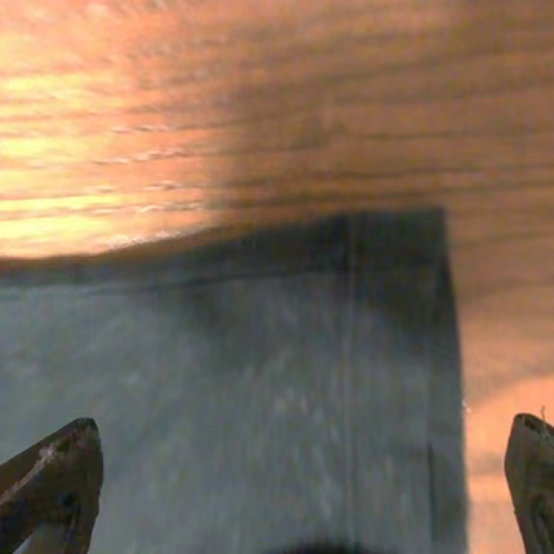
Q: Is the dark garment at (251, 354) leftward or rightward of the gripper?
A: Left.
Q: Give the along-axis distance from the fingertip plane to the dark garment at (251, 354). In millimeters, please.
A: 44mm.
